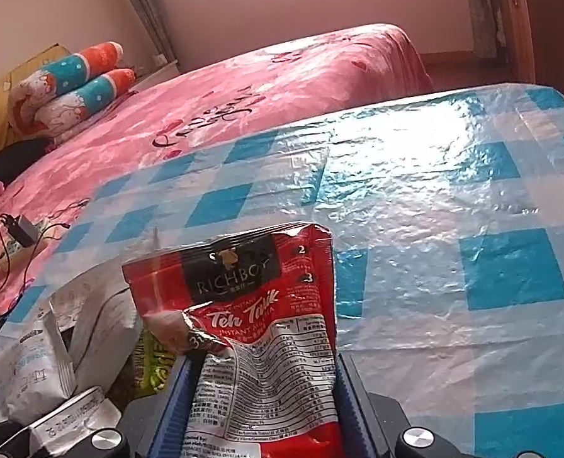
- Check: the surface at (x=230, y=279) nearer than 2.1 inches to camera? Write 1 for yes and 0 for no.
- 0
- From this vantage point, how far off is the surface at (x=305, y=175)?
- 13.5 inches
- camera to the surface at (x=387, y=150) distance pls
- 13.0 inches
- What depth does the camera see the surface at (x=21, y=143) at?
- 68.3 inches
